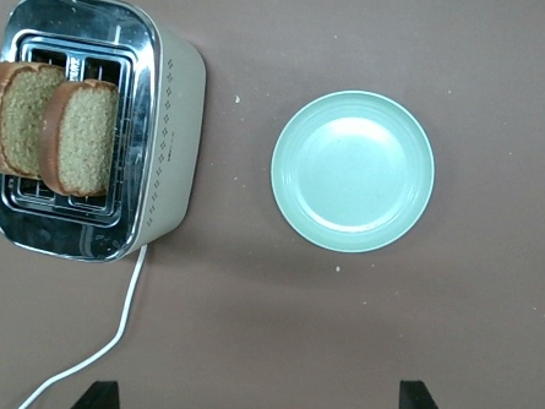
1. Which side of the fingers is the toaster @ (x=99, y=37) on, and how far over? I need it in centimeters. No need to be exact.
16 cm to the left.
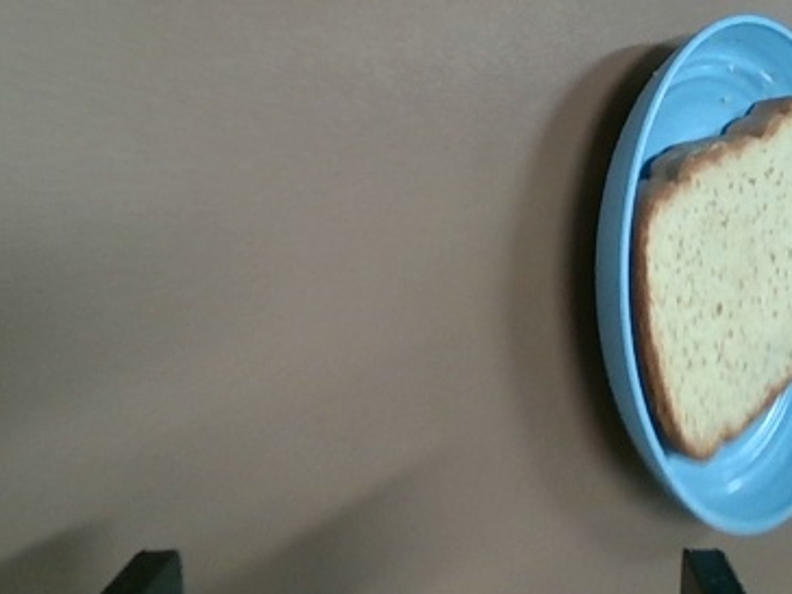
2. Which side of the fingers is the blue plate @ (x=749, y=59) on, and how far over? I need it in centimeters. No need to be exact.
12 cm to the right.
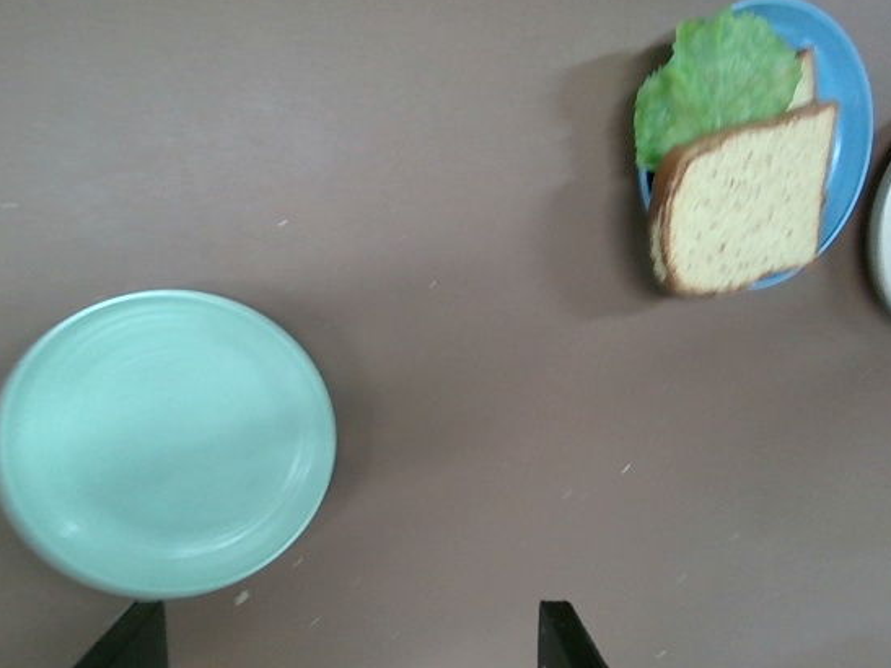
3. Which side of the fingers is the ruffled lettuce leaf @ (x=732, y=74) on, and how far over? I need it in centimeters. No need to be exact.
23 cm to the right.
